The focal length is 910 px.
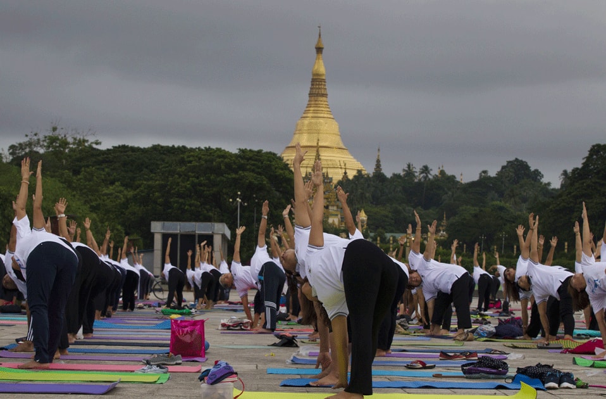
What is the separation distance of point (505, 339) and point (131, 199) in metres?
51.8

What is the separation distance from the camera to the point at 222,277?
740 inches

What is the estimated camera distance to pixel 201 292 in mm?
25609

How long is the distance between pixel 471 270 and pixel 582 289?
4835 cm

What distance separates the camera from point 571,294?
42.0 feet

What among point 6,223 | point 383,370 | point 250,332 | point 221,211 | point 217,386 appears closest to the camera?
point 217,386

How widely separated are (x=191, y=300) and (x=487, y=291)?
1164cm

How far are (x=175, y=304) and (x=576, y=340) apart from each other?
12.3 m

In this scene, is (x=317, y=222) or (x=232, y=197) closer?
(x=317, y=222)

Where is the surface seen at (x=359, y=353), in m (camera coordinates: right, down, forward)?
(0.47, 1.29, 7.65)

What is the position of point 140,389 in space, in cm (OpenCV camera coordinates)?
(-151, 176, 847)

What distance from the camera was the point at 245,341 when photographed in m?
14.5

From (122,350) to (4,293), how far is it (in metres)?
8.98

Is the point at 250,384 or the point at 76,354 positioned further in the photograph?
the point at 76,354

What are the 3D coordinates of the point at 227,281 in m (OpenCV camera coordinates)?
(-1.52, 1.65, 18.34)

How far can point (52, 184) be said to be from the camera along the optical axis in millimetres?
47969

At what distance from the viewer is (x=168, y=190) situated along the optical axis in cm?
6272

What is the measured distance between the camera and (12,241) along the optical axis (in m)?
12.5

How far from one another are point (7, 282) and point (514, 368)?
6.98m

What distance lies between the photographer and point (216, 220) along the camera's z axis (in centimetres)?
6028

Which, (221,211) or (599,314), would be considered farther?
(221,211)

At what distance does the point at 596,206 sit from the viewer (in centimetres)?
6431

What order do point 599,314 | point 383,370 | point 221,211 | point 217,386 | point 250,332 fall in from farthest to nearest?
point 221,211 > point 250,332 > point 599,314 > point 383,370 > point 217,386
